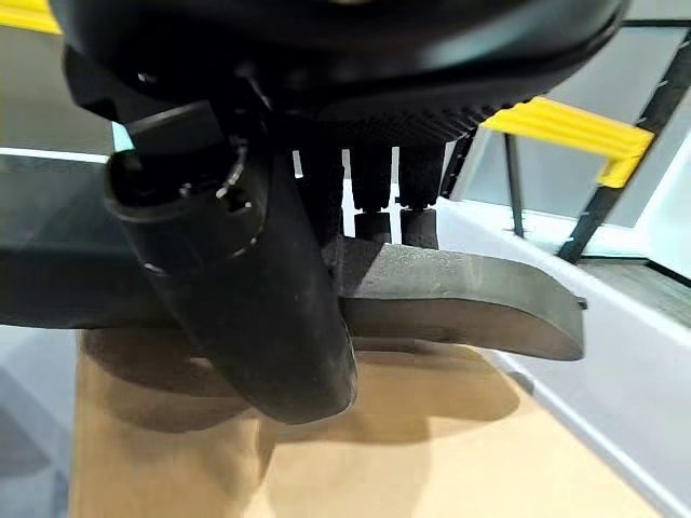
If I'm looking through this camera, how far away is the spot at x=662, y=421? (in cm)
Around 14.9 cm
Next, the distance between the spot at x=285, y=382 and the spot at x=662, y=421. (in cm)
Around 18.3 cm
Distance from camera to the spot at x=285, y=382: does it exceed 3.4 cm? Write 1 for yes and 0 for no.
1
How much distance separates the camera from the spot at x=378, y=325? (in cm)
Around 9.3 cm
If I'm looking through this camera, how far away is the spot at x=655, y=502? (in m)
Around 0.141 m
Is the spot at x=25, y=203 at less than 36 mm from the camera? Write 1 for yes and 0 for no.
0
